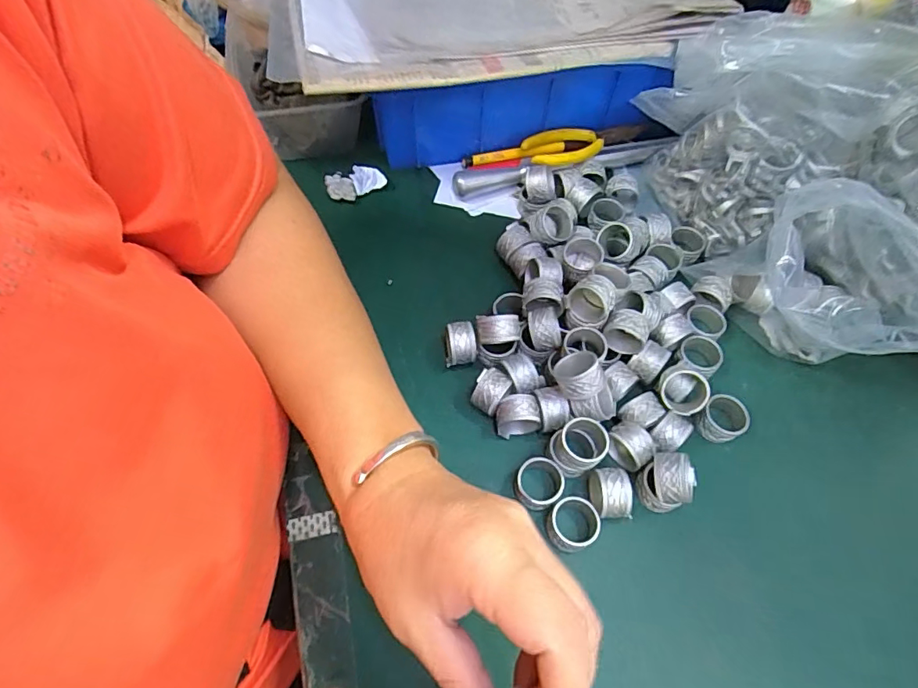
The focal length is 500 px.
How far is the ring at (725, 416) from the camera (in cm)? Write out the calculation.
Opposite edges: (694, 420), (751, 420)
Real size ≈ 3.6 cm
Size in the image = 751 - 694 = 57 px
Depth = focal length * real size / size in the image = 500 * 3.6 / 57 = 31.6 cm
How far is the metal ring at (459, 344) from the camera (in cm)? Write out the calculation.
Opposite edges: (461, 321), (461, 365)
Real size ≈ 3.0 cm
Size in the image = 365 - 321 = 44 px
Depth = focal length * real size / size in the image = 500 * 3.0 / 44 = 34.1 cm
